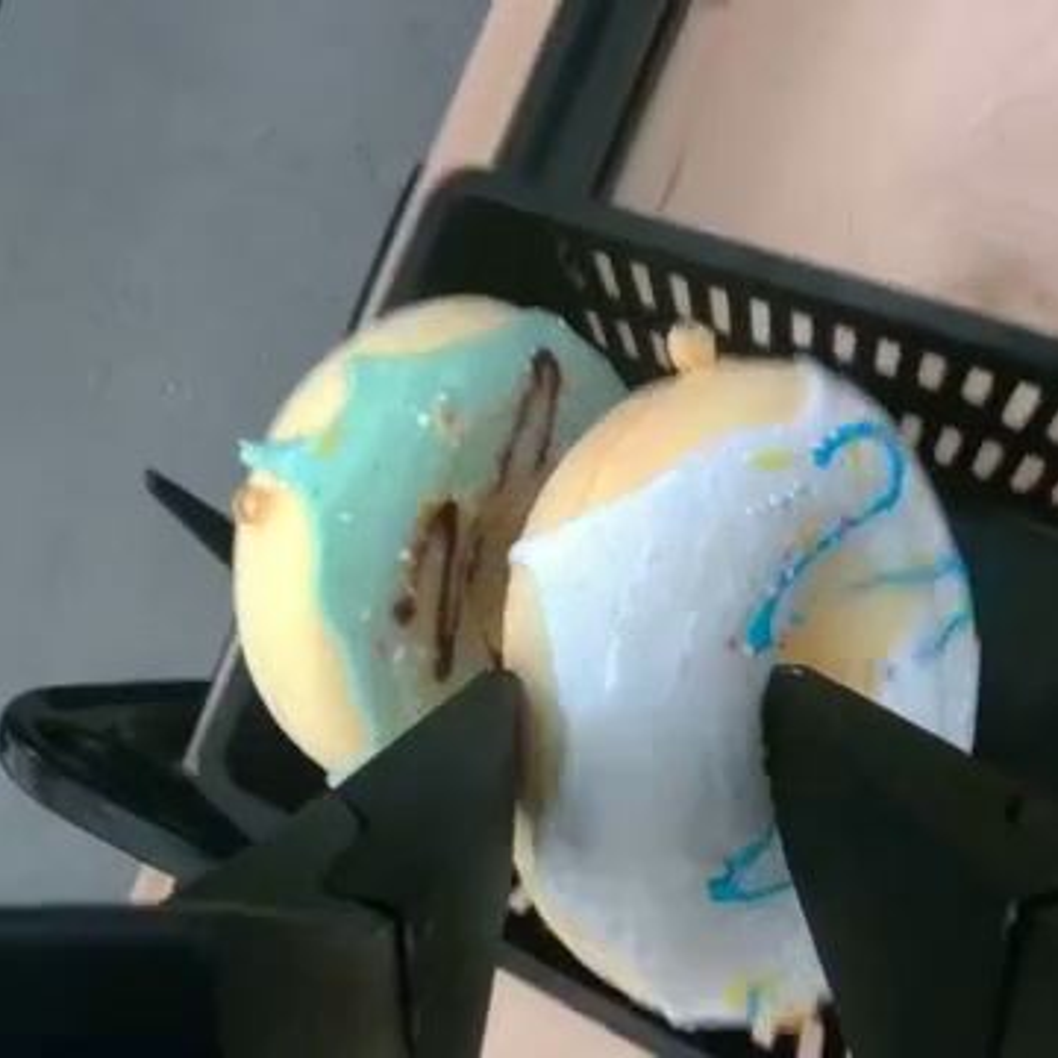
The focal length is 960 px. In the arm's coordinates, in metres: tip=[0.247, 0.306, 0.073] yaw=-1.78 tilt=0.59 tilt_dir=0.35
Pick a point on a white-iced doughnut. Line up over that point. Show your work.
White-iced doughnut: at (750, 692)
Where the gripper would land: (652, 705)
Offset right in the picture: about 0.012 m
Offset up in the picture: about 0.002 m
Picture right, in the arm's axes = (cos(yaw), sin(yaw)) = (cos(-1.78), sin(-1.78)) = (-0.208, -0.978)
Picture up, in the arm's axes = (-sin(yaw), cos(yaw)) = (0.978, -0.208)
Move = offset right * picture right + offset up * picture up = 0.012 * (-0.208, -0.978) + 0.002 * (0.978, -0.208) = (-0.001, -0.012) m
Target = tip + move = (0.247, 0.306) + (-0.001, -0.012) = (0.246, 0.294) m
Distance to move = sqrt((-0.001)^2 + (-0.012)^2) = 0.012 m
Lined up before moving (within 0.02 m)? 0.012 < 0.02, so yes
